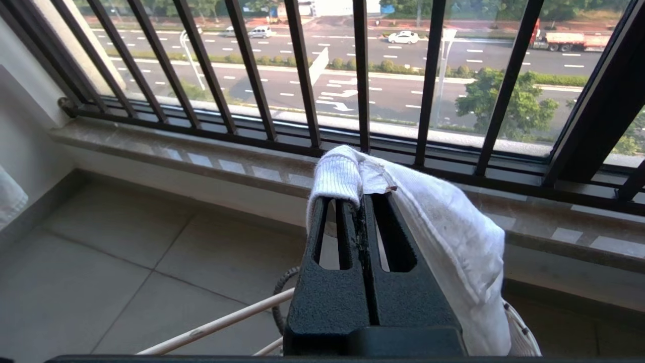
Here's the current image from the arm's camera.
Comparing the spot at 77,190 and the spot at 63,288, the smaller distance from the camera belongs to the spot at 63,288.
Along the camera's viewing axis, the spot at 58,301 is 40.9 in out.
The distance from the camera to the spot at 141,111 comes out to 42.1 in.
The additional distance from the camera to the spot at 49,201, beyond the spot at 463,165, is 22.3 in.
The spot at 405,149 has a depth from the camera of 30.9 in.
